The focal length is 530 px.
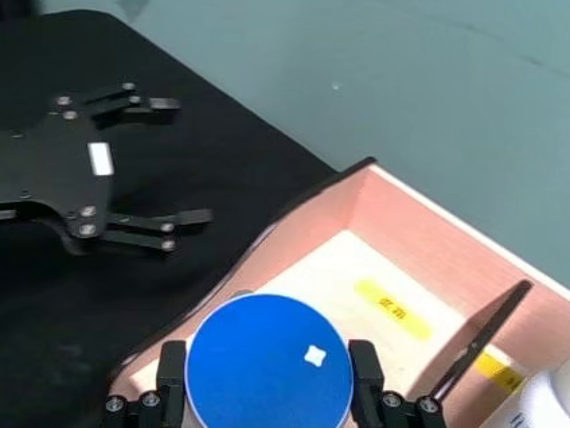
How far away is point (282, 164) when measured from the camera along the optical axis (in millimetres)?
542

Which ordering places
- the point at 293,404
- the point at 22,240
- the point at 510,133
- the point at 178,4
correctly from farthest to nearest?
1. the point at 178,4
2. the point at 510,133
3. the point at 22,240
4. the point at 293,404

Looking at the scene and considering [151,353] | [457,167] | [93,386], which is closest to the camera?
[151,353]

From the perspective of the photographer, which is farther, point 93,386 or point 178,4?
point 178,4

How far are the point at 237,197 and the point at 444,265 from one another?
22.7 centimetres

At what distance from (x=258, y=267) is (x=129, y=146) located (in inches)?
11.07

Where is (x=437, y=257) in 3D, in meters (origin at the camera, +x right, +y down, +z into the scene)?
(0.088, 0.025, 0.315)

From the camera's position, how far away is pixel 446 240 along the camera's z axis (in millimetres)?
306

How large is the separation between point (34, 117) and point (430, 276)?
0.411 metres

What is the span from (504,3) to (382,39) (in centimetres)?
10.6

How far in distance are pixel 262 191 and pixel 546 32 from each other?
10.30 inches

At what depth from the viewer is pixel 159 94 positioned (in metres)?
0.597

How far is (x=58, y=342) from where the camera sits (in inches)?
13.46

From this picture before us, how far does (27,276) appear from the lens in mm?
374

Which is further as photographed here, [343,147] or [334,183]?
[343,147]

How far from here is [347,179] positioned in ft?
1.015

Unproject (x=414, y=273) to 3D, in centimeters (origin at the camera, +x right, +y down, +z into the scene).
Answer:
(7.9, 3.6, 33.3)

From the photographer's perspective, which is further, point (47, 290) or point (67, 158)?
point (47, 290)

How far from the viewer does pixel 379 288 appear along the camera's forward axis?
1.065ft

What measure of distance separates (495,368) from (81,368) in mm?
242

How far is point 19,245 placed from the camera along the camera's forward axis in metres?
0.393

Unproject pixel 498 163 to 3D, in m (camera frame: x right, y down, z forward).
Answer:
(0.172, -0.041, 0.442)

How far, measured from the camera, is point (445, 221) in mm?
303
